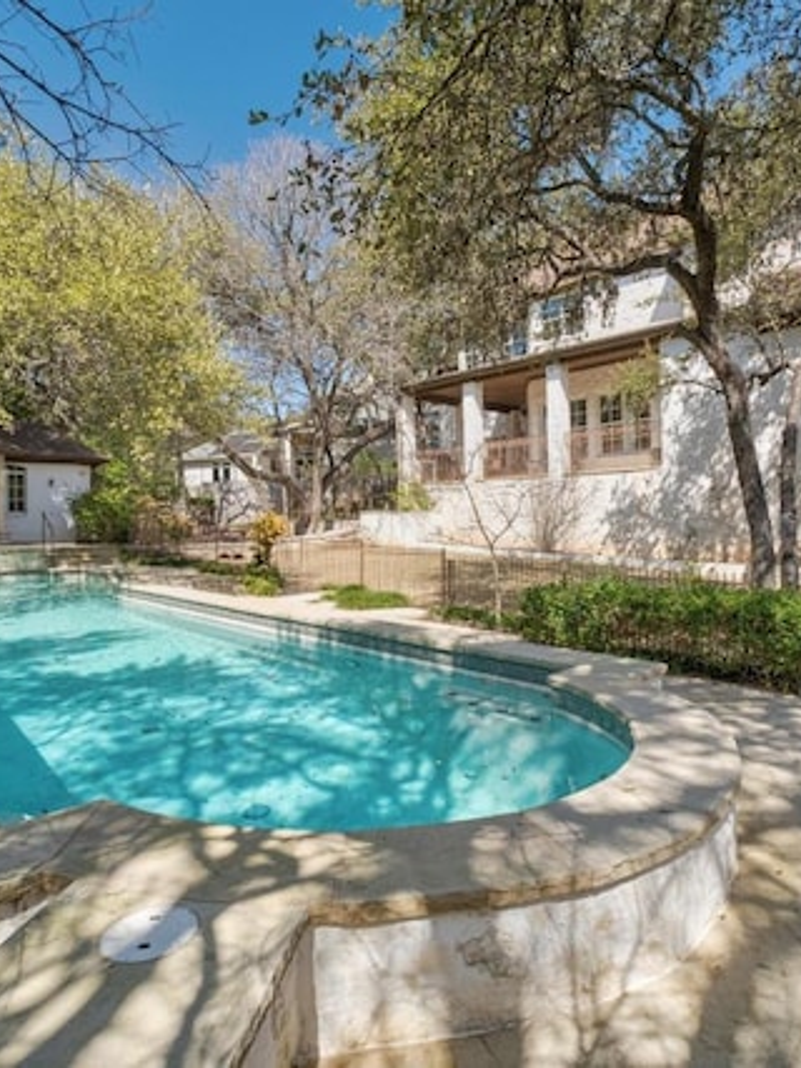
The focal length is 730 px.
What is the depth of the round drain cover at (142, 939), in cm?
231.8
